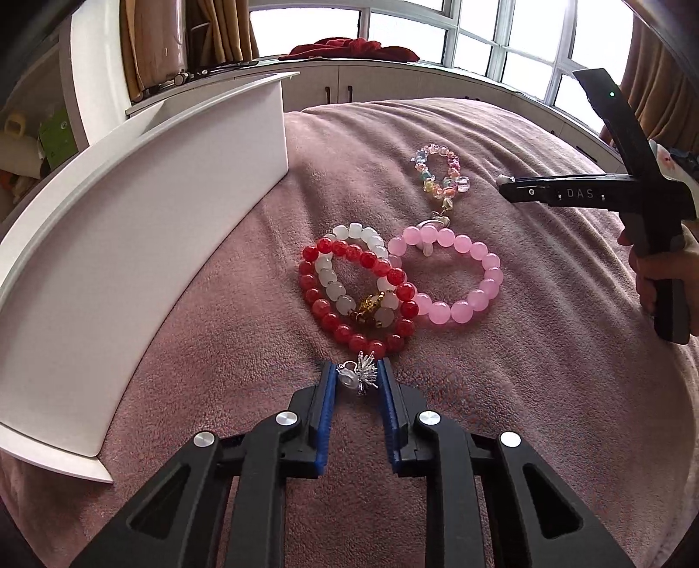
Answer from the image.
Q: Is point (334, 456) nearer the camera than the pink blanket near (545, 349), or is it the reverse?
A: point (334, 456)
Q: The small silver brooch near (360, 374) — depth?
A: around 115 millimeters
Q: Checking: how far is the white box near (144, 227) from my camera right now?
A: around 100 millimeters
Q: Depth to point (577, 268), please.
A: around 151 millimeters
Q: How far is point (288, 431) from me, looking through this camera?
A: around 72 millimeters
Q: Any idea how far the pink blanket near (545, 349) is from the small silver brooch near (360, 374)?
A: around 103 millimeters
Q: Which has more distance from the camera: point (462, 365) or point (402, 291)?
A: point (402, 291)
